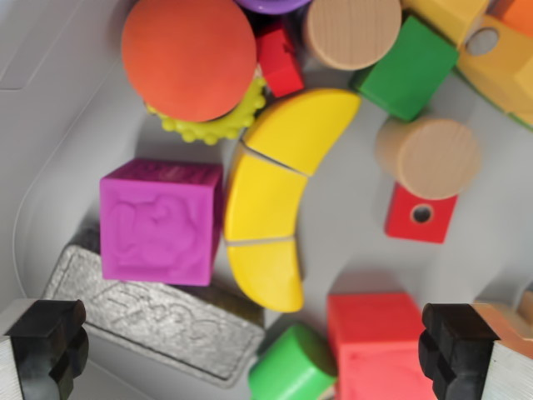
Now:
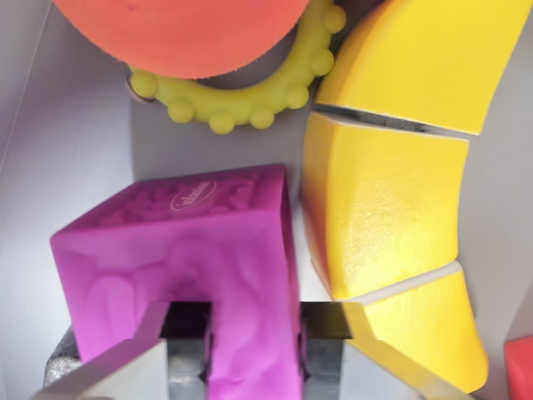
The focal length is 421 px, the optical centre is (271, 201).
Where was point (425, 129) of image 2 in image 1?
[284, 168]
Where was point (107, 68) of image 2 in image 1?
[134, 90]
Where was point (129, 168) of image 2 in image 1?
[130, 146]
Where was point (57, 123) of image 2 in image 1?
[97, 111]
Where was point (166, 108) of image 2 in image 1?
[160, 121]
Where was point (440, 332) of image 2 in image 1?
[274, 272]
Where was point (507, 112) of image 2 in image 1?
[340, 170]
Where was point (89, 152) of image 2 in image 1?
[110, 131]
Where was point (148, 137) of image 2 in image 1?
[146, 132]
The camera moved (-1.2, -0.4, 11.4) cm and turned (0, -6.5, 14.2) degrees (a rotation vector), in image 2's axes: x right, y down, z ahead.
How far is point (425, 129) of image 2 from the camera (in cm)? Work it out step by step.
In image 1: (284, 168)
Lens distortion: small
Without the rotation = (284, 168) rotated by (0, 6.5, -14.2) degrees = (323, 160)
Disparity in x = 323 - 425 = -102 px
Pixels from centre = 323 - 271 = 52 px
Depth = (focal length × move right - pixels from centre × move ahead) / disparity = (421 × (-1.2) - 52 × 11.4) / (-102) = (-505.2 - 592.8) / (-102) = -1098 / (-102) = 10.8 cm
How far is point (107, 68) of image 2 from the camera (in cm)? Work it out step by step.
In image 1: (134, 90)
Lens distortion: small
Without the rotation = (134, 90) rotated by (0, 6.5, -14.2) degrees = (163, 124)
Disparity in x = 163 - 107 = 56 px
Pixels from centre = 163 - 271 = -108 px
Depth = (focal length × move right - pixels from centre × move ahead) / disparity = (421 × (-1.2) - (-108) × 11.4) / 56 = (-505.2 - (-1231.2)) / 56 = 726 / 56 = 13.0 cm
